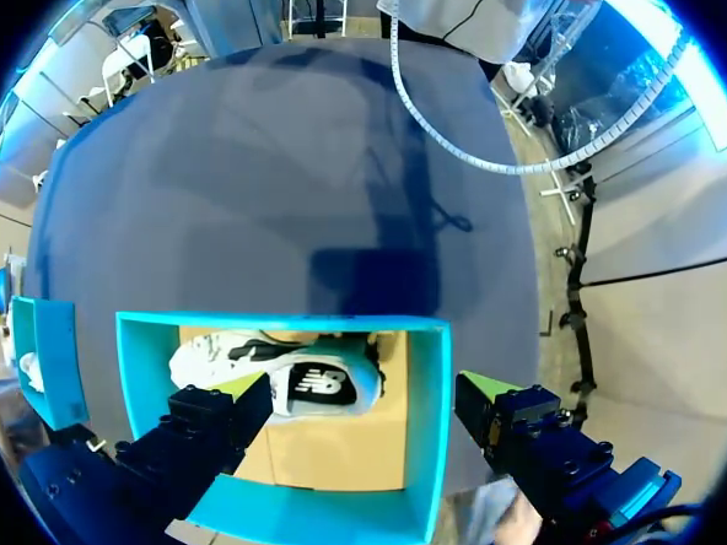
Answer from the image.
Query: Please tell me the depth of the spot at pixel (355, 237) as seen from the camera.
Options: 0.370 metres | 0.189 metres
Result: 0.370 metres
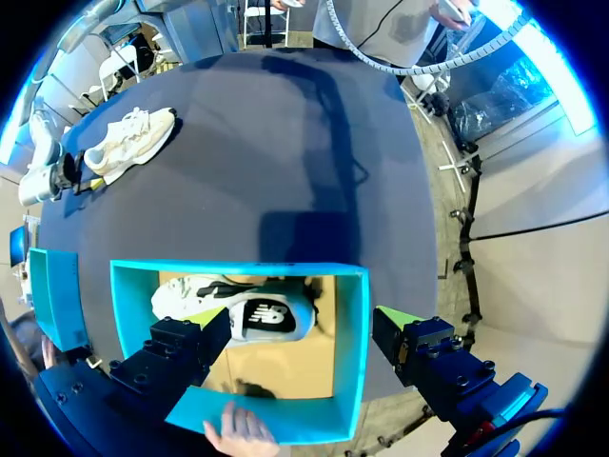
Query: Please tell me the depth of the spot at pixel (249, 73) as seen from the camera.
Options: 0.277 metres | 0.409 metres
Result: 0.409 metres
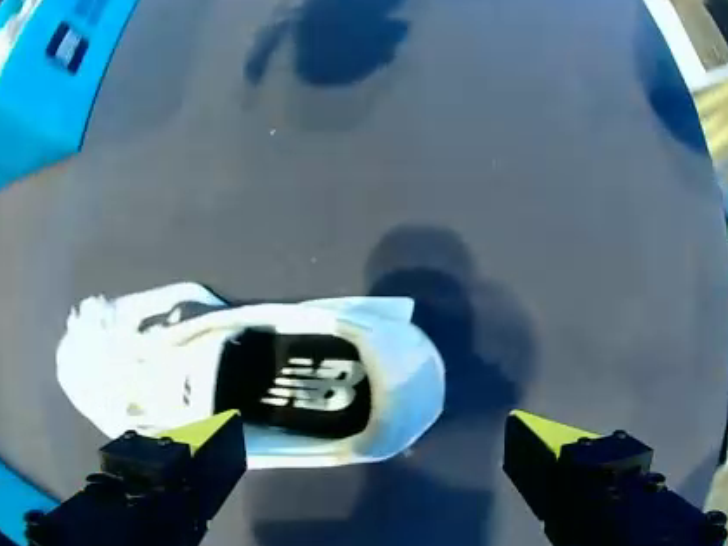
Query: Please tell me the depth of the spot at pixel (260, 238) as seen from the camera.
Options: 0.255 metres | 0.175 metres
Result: 0.255 metres
